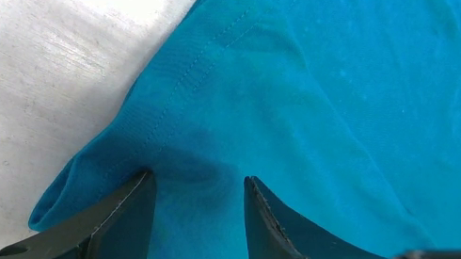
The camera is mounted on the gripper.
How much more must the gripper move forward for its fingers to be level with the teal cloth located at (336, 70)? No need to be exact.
7 cm
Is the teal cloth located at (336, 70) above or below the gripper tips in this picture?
Above
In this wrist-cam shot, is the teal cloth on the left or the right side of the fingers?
Right
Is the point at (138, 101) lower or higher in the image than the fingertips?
Higher
